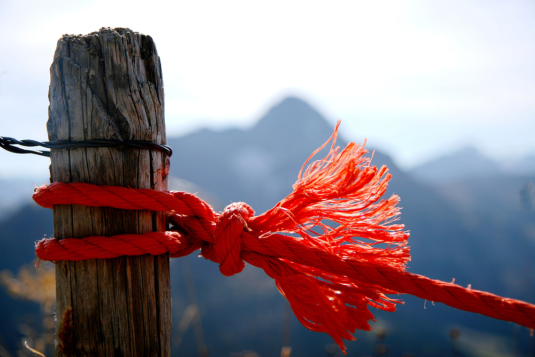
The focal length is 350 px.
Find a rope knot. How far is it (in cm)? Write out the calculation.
Pixel: (231, 237)
Edge pixels: (225, 275), (236, 202)
Size in pixels = √((236 - 225)² + (275 - 202)²) = 74 px
Real size ≈ 5.2 cm
Distance = focal length · real size / size in pixels = 350 · 5.2 / 74 = 24.6 cm
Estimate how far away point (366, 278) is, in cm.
22.3
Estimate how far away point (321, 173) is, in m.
0.26
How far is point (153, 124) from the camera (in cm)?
23.0
